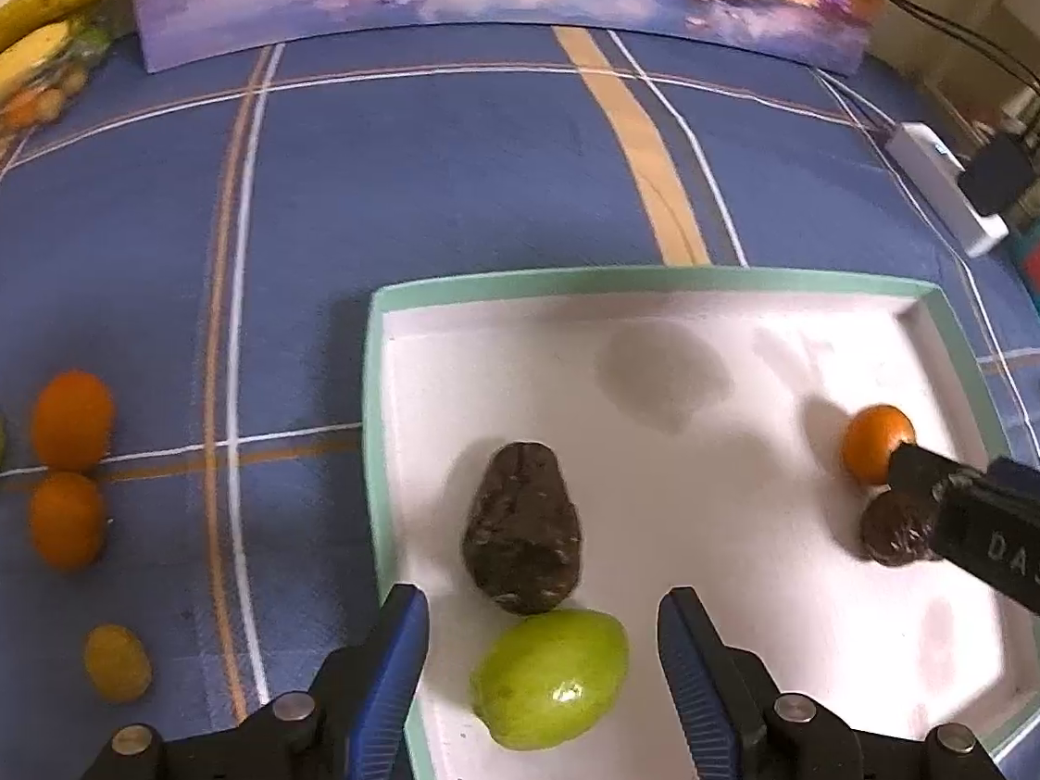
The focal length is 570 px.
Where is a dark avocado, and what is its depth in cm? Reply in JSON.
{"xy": [524, 528], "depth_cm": 16.2}
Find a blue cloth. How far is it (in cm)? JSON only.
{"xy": [436, 167], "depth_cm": 24.6}
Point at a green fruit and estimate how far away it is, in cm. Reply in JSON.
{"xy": [549, 678], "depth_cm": 14.4}
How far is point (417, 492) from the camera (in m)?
0.192
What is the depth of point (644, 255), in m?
0.247
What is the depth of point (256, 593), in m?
0.171
